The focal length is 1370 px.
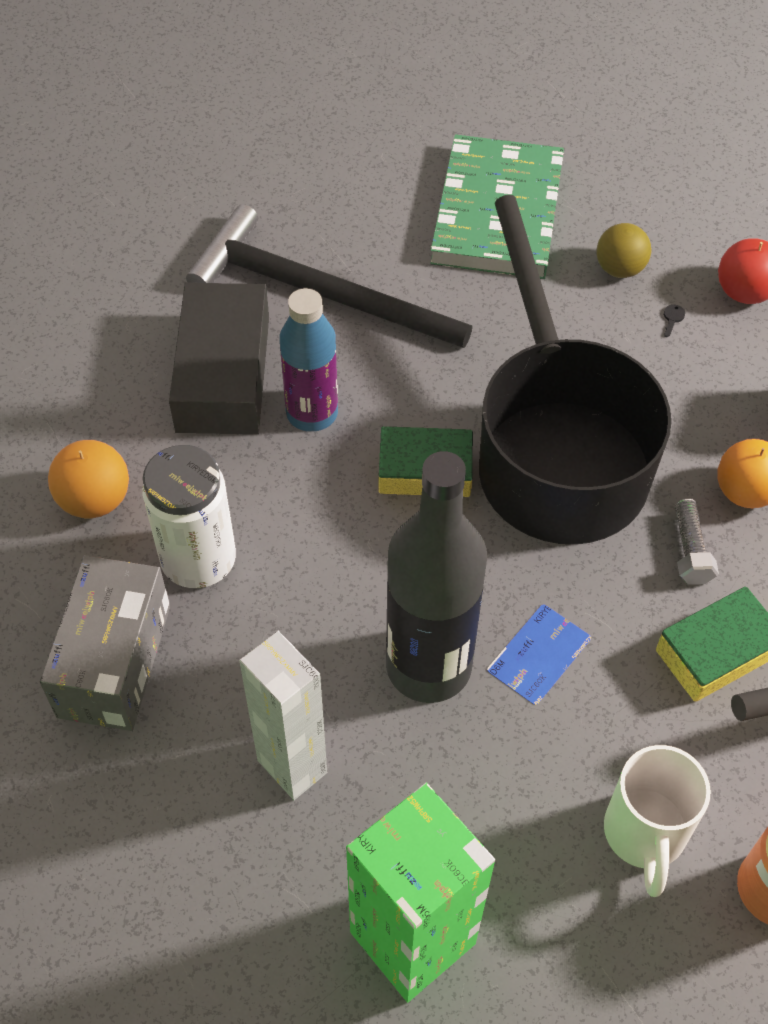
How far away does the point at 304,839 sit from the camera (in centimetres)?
111.4

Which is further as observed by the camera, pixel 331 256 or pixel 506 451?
pixel 331 256

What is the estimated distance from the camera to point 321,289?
1.412 m

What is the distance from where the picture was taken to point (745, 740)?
3.817 ft

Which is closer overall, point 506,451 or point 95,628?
point 95,628

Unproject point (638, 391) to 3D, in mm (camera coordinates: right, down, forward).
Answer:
(239, -113, 1285)

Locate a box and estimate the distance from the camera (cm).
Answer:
[106,643], 112.8 cm

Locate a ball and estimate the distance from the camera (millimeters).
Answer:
[623, 250], 1403 millimeters

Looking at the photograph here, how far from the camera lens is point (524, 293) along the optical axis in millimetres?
1302

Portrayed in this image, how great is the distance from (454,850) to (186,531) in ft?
1.278

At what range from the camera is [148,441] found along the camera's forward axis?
1328mm

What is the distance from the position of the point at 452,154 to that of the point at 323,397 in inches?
15.24

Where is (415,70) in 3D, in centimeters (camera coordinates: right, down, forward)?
(3.7, -52.5, 162.5)

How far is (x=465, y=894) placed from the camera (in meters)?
0.911

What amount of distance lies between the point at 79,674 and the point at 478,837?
35.2 cm

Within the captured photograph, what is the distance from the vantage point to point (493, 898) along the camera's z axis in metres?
1.089

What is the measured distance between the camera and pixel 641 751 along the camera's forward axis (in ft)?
3.480

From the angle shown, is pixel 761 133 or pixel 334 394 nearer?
pixel 334 394

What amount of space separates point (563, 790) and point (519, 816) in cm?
4.4
